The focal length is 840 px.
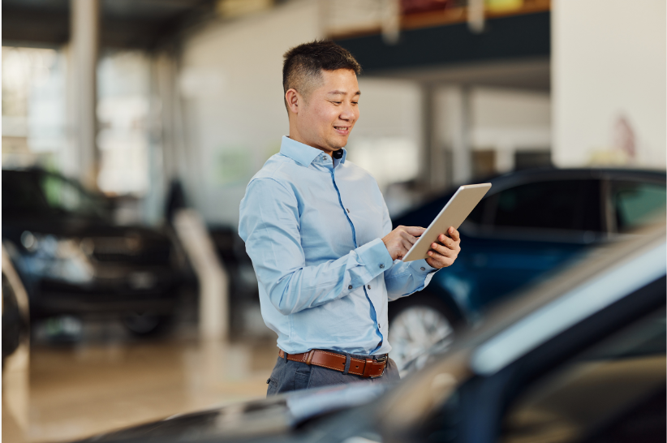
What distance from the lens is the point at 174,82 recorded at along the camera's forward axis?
869 inches

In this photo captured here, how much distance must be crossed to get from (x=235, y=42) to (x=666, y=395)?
20122 millimetres

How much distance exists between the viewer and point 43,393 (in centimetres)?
621

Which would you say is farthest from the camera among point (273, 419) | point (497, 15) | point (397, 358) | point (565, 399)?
point (497, 15)

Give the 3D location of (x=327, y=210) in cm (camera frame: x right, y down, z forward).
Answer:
(-2, -3, 217)

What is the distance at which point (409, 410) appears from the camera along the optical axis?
140cm

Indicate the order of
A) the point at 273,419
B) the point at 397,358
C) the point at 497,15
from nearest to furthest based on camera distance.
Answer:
the point at 273,419
the point at 397,358
the point at 497,15

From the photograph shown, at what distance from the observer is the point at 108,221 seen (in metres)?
8.66

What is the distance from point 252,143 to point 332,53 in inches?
723

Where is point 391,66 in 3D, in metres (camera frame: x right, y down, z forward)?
(0.77, -2.07, 11.13)

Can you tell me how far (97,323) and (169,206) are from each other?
777 cm

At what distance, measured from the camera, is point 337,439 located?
145 centimetres

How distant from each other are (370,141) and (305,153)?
15829 millimetres

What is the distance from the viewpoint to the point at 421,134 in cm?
1678

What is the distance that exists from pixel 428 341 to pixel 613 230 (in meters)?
1.46

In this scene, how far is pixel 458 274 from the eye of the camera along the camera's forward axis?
223 inches

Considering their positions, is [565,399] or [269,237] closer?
[565,399]

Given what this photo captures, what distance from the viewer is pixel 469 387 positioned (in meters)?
1.33

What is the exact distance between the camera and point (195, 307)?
1081 centimetres

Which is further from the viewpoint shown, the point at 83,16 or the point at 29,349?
the point at 83,16

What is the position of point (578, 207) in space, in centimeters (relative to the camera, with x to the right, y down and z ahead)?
(156, -9, 534)

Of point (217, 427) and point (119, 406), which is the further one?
point (119, 406)

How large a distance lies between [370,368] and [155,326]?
695 centimetres
